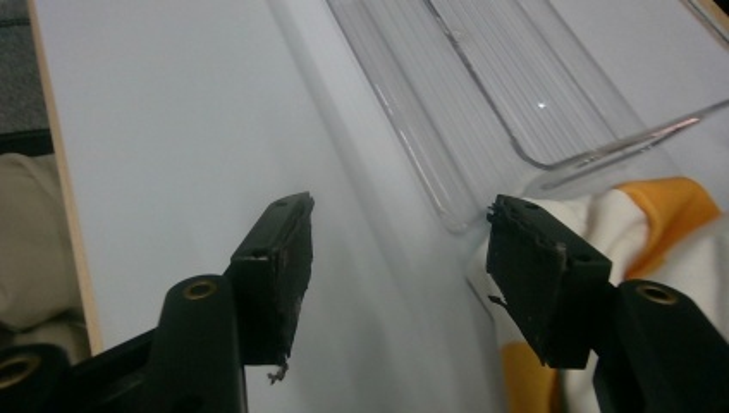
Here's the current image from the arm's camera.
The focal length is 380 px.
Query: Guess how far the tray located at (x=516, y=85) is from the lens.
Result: around 10 inches
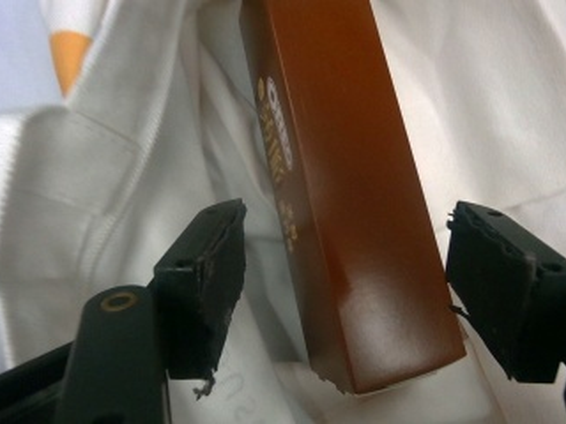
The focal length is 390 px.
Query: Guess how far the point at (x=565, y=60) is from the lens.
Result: around 7 inches
